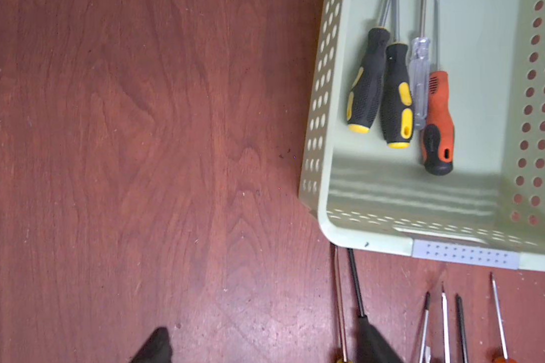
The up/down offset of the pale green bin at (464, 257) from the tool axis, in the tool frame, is 3 inches down.
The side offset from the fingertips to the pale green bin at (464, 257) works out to 5 inches to the right.
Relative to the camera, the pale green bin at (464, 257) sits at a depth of 9 inches.
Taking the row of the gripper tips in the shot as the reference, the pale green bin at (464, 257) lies above it.
